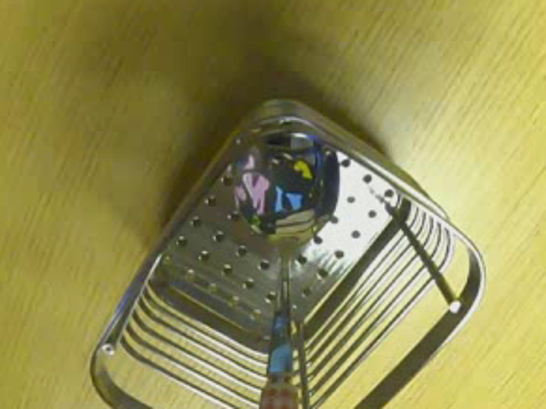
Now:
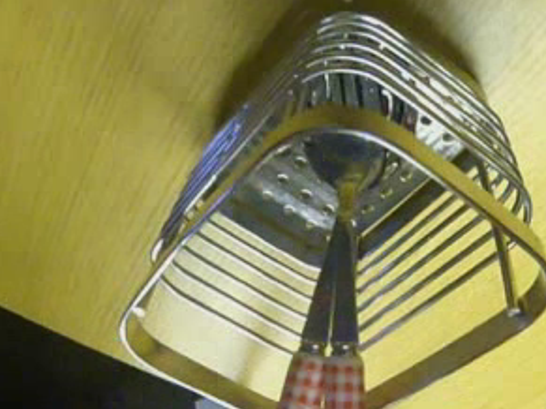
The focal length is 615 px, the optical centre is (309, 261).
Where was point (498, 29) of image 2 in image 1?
[402, 113]
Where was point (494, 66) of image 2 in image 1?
[404, 148]
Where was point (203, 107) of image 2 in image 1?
[150, 210]
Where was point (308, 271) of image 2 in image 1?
[257, 363]
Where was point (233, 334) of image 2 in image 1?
out of view
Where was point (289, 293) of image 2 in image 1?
[240, 392]
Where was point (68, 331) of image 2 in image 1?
out of view
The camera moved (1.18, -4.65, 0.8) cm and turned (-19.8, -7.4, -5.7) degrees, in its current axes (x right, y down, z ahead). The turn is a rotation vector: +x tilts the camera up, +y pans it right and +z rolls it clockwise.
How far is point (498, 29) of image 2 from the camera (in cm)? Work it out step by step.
Same point in image 1: (402, 113)
Lens distortion: too large to triangulate
Estimated depth ~ 18.0 cm
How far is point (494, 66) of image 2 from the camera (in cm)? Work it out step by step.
Same point in image 1: (404, 148)
Lens distortion: too large to triangulate
Estimated depth ~ 19.0 cm
